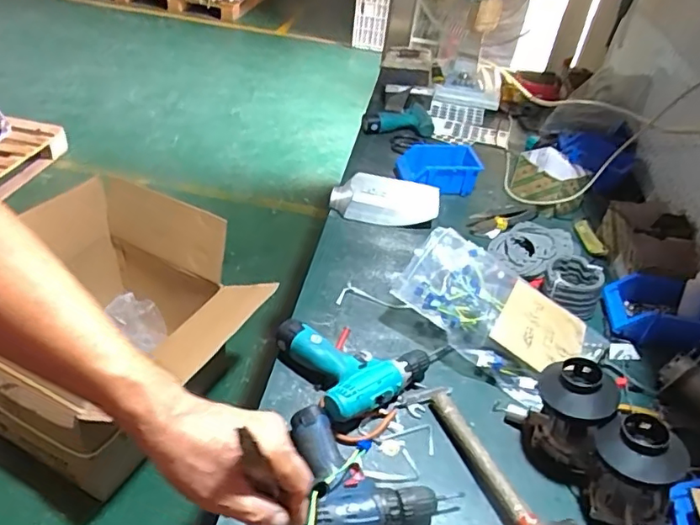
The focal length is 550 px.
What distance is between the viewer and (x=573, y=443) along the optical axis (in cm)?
77.1

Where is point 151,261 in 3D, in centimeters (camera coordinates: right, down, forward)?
(-57.2, -0.4, 159.0)

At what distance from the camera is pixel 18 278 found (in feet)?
1.235

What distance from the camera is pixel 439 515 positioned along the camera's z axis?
70.7 centimetres

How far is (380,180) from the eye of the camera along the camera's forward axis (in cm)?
122.5

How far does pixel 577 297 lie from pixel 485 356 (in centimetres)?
26.3

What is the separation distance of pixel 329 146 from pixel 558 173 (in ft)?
5.847

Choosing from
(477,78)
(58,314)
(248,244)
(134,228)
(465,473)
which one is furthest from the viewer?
(248,244)

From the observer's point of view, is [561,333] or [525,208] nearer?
[561,333]

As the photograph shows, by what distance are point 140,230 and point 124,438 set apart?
22.08 inches

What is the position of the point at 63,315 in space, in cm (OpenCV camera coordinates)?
(-20.2, 3.8, 38.9)

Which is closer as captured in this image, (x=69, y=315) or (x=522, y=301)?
(x=69, y=315)

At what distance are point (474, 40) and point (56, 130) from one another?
1823mm

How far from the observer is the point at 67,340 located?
0.384m

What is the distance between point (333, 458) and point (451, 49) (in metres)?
1.672

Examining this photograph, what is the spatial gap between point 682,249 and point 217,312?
1141 mm

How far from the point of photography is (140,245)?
1580 mm

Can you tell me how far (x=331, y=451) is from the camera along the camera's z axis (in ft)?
2.347

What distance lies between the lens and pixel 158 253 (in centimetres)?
155.9

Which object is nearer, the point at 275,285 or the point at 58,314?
the point at 58,314

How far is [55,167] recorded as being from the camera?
97.92 inches

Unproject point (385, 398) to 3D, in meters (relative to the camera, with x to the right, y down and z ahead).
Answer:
(0.052, 0.197, 0.800)

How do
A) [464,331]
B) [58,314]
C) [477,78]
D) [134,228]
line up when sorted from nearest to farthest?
[58,314]
[464,331]
[134,228]
[477,78]
